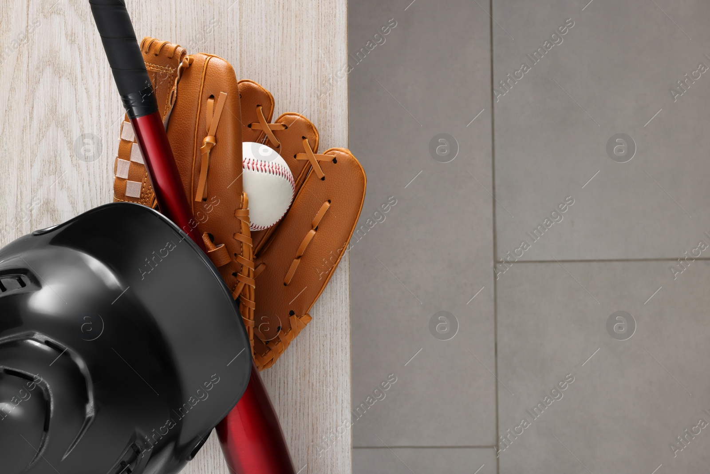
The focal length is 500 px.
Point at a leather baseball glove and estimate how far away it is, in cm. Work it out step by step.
Position in the image: (222, 197)
Opposite edges: (151, 37), (309, 319)
Size in pixels = sqrt((309 - 151)^2 + (319 - 37)^2) = 323 px
True size: about 27.7 cm
Distance from the camera = focal length * true size / size in pixels = 500 * 27.7 / 323 = 42.9 cm
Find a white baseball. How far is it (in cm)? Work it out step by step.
Position in the image: (266, 185)
Opposite edges: (260, 143), (271, 225)
Size in pixels = sqrt((271 - 260)^2 + (225 - 143)^2) = 83 px
True size: about 6.8 cm
Distance from the camera = focal length * true size / size in pixels = 500 * 6.8 / 83 = 41.0 cm
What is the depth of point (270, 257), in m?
0.447
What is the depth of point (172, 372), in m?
0.304
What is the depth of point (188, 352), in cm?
30.9
